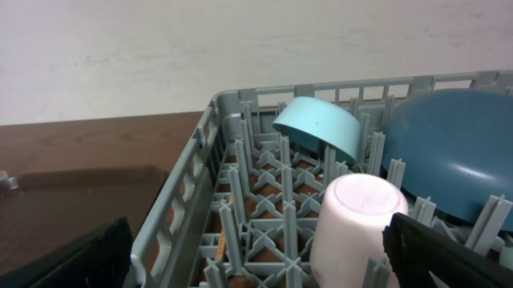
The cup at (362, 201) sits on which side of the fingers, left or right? right
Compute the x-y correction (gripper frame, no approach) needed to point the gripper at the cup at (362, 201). right by 7.6 centimetres; down by 4.3 centimetres
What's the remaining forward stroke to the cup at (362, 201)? 7.9 centimetres
